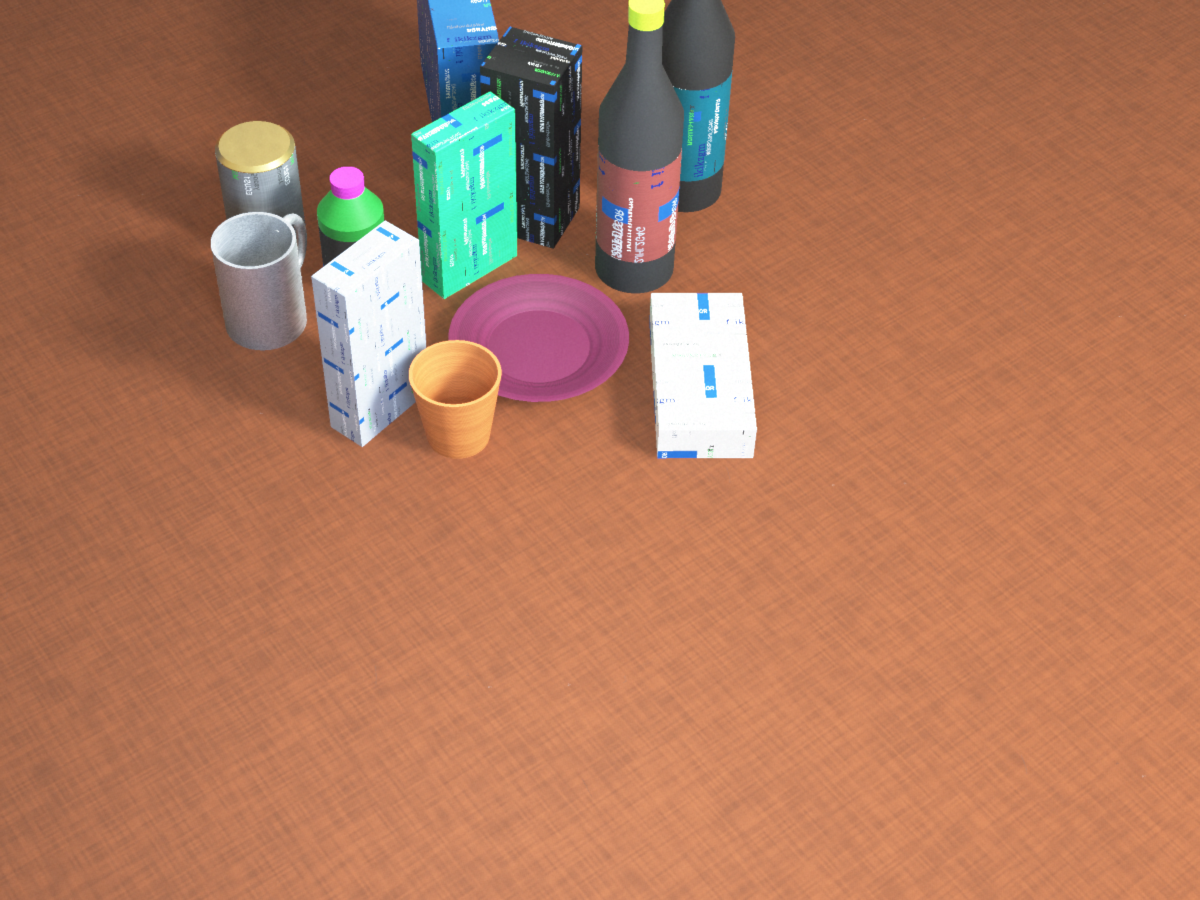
> Distance, the box at (x=466, y=193) to the bottle at (x=639, y=163)? (in feet) Digits only.
0.5
> Depth estimate for the box at (x=466, y=193), please. (in feet) Digits only.
5.6
> Estimate the camera's range to the can at (x=259, y=170). (in feet) Digits only.
5.7
> Distance from the can at (x=259, y=170) to the point at (x=347, y=381)? (in feet) Digits only.
0.9
> The bottle at (x=639, y=163) — depth? (in feet) Digits only.
5.5
